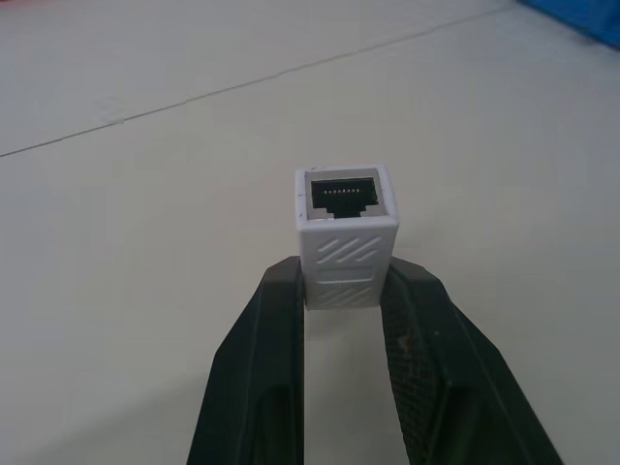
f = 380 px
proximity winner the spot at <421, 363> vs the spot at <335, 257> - The spot at <421, 363>.
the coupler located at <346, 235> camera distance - 8 centimetres.
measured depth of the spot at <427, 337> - 6 centimetres.
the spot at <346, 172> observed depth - 9 centimetres.
